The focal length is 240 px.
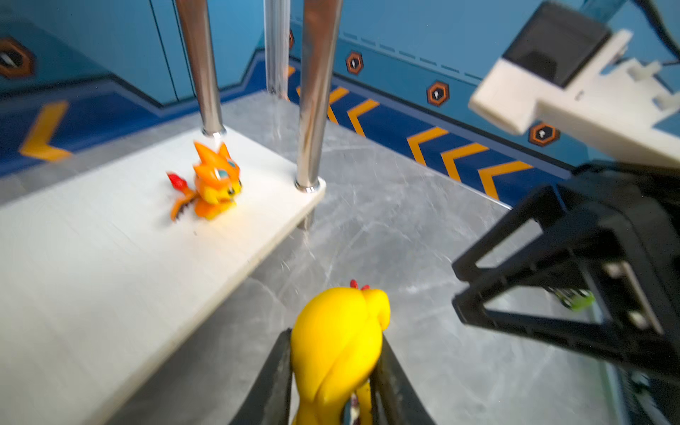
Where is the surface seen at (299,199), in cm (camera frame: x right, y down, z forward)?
(-3.7, -0.9, 27.0)

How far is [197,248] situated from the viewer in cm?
20.8

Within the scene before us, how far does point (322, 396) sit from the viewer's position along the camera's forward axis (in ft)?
0.211

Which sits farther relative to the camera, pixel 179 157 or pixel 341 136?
pixel 341 136

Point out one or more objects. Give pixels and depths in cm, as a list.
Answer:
- shelf [110, 258]: 18.9 cm

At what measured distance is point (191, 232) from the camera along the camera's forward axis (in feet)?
0.714

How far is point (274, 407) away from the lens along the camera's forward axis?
6.0cm

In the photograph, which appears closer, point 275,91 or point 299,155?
point 299,155

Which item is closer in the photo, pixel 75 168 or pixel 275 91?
pixel 75 168

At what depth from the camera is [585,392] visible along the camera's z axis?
0.243 meters

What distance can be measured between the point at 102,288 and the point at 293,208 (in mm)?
161

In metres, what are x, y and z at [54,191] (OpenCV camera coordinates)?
(-0.261, -0.014, 0.223)

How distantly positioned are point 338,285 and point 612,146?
23.5 cm

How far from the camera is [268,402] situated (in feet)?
0.186

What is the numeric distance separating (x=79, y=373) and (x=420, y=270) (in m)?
0.316

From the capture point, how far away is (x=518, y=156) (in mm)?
463

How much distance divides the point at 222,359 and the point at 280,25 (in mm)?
650

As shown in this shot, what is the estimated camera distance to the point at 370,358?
0.072m
